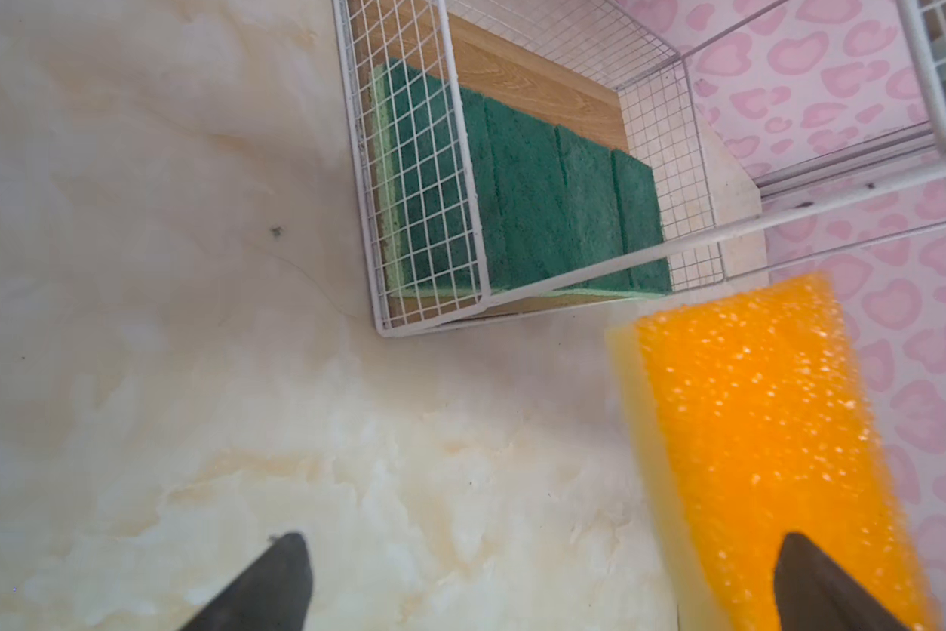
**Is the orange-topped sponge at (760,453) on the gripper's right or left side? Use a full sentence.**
In this image, the orange-topped sponge at (760,453) sits on the gripper's right.

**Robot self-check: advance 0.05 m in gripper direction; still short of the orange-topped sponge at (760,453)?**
no

